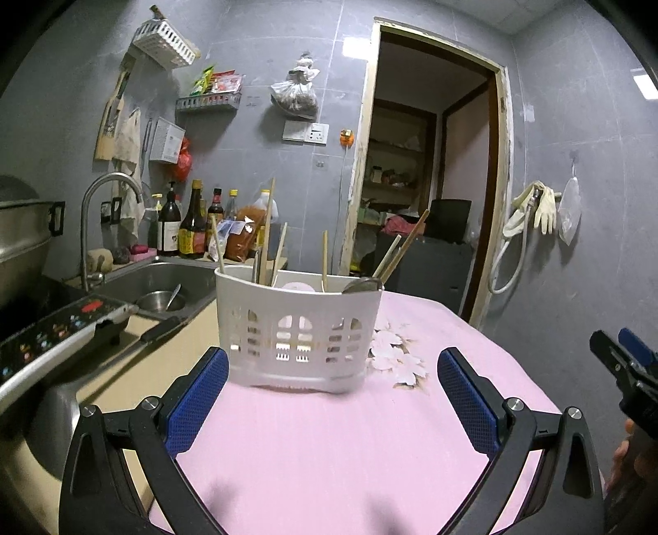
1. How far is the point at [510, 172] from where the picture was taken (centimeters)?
90.2 cm.
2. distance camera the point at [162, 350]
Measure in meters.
0.276 m.
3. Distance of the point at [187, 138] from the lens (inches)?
32.6 in.
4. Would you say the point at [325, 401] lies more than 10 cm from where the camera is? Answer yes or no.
Yes.
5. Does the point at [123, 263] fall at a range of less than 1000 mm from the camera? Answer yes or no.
Yes.
